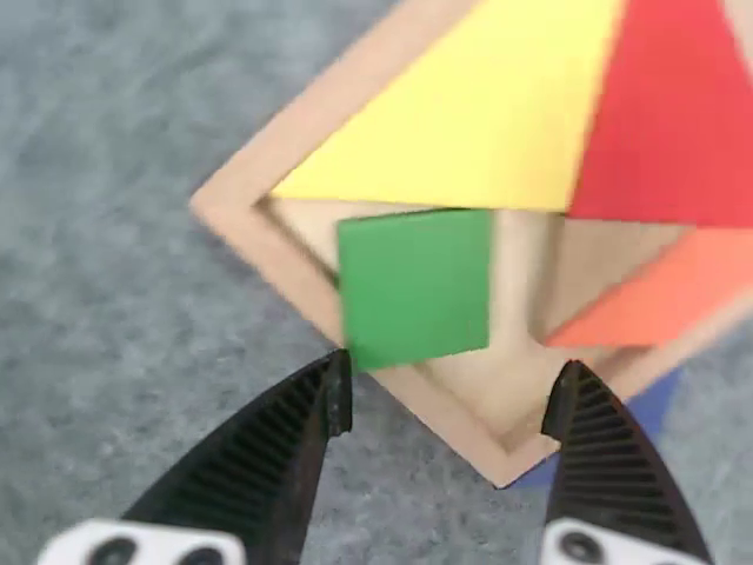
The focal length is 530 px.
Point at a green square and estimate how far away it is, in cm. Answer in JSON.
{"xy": [414, 286], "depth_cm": 13.0}
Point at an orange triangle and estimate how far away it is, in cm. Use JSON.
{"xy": [659, 300], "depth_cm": 14.3}
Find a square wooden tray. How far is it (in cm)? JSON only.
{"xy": [272, 241], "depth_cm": 12.4}
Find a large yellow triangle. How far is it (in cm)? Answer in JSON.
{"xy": [471, 131], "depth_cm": 11.7}
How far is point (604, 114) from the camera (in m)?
0.120
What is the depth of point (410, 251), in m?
0.126
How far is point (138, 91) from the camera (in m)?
0.108
